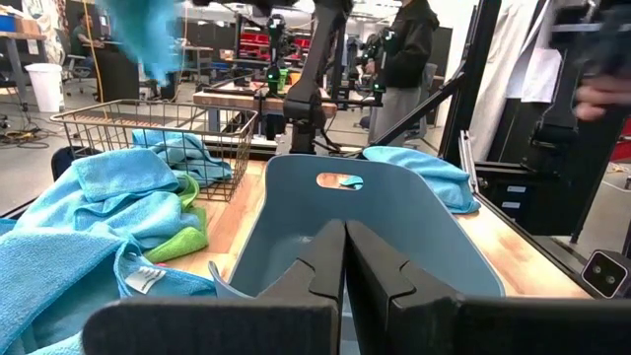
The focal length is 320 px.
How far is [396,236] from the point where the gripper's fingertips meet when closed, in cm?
31.8

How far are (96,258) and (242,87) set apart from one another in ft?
6.711

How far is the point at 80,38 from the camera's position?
4.787 meters

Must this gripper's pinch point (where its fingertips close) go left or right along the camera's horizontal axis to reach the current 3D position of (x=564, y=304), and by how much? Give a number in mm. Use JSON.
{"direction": "right", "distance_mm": 18}

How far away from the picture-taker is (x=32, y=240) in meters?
0.263

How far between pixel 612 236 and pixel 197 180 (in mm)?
3404

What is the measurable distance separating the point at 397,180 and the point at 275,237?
0.573 ft

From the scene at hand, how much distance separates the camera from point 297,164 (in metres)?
0.419

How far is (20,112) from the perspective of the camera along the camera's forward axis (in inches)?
160.76

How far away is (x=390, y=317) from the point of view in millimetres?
60

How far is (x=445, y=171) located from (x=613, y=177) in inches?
164.84

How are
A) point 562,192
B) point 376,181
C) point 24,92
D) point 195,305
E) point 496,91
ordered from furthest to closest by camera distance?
point 24,92 → point 496,91 → point 562,192 → point 376,181 → point 195,305

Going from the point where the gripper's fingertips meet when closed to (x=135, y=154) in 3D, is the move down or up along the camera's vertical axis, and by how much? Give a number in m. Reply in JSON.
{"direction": "up", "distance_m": 0.057}

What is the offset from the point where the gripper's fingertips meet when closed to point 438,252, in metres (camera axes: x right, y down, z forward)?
(0.104, 0.050, 0.192)

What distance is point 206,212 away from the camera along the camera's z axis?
509mm

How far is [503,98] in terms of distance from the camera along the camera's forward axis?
327.8cm

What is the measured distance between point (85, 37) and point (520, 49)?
19.146ft

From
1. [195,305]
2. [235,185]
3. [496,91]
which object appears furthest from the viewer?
[496,91]

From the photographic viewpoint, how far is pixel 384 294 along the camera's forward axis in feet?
0.208

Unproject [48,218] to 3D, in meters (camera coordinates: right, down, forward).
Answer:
(-0.328, 0.047, 0.385)

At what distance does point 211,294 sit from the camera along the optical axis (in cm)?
30.8

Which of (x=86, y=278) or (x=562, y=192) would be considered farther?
(x=562, y=192)

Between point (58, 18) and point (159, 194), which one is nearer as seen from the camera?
point (159, 194)

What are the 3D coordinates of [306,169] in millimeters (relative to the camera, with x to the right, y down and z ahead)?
(-15, -15, 423)

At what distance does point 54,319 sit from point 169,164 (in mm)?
303

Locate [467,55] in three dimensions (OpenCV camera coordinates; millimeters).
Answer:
(334, -276, 703)

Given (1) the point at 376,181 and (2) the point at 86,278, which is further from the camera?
(1) the point at 376,181
